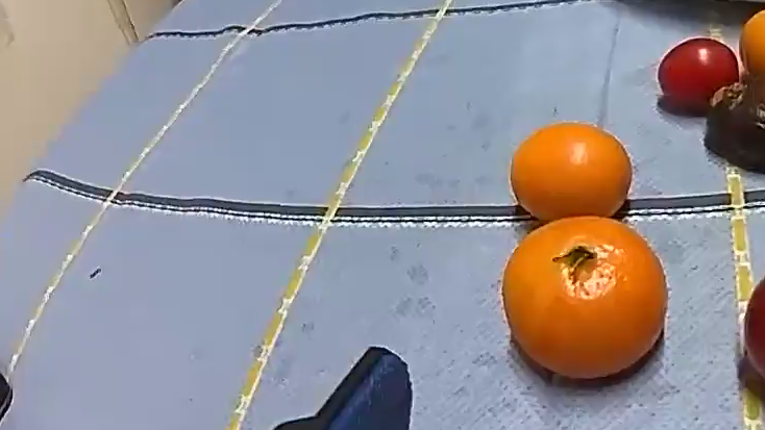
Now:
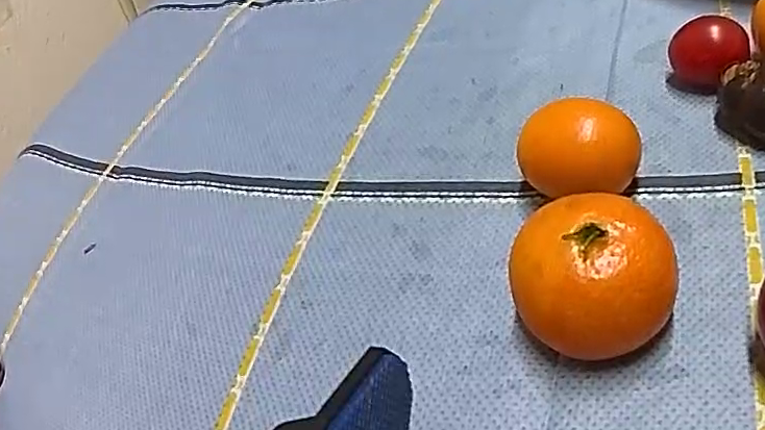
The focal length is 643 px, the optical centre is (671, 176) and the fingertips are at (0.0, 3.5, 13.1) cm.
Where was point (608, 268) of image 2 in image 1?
[598, 289]
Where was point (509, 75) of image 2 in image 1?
[503, 101]
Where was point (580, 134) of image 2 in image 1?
[571, 158]
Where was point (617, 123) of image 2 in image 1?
[608, 147]
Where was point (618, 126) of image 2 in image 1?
[609, 150]
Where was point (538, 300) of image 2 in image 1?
[530, 321]
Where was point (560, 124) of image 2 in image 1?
[552, 148]
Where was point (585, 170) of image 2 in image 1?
[576, 193]
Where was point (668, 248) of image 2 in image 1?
[657, 268]
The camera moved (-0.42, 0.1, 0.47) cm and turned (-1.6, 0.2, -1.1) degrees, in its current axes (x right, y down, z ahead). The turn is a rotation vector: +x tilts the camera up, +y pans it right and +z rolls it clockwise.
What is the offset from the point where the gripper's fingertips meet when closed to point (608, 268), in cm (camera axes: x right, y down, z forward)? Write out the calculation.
Same point in image 1: (598, 289)
Lens distortion: too large to triangulate
Depth by eye ≈ 15.2 cm
Right of the camera = (x - centre x) × depth / focal length = (608 - 671) × 15.2 / 643 = -1.5 cm
Down from the camera = (y - centre y) × depth / focal length = (268 - 176) × 15.2 / 643 = 2.2 cm
From the fingertips = (right, down, depth) - fingertips = (-1.5, 2.2, 15.2) - (0.0, 3.5, 13.1) = (-1.5, -1.3, 2.1) cm
Would the fingertips close on that exact spot? no
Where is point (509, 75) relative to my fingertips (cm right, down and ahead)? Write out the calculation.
Same point in image 1: (503, 101)
Lens distortion: small
Corrected for the turn = (503, 101) rotated by (1.6, -0.2, 1.1) degrees = (502, 79)
Disparity in x = 502 - 509 = -7 px, too small to triangulate
Depth by eye ≈ 27.5 cm
Right of the camera ≈ -7.2 cm
Down from the camera ≈ -4.5 cm
From the fingertips = (right, down, depth) - fingertips = (-7.2, -4.5, 27.5) - (0.0, 3.5, 13.1) = (-7.2, -8.0, 14.4) cm
Would the fingertips close on that exact spot? no
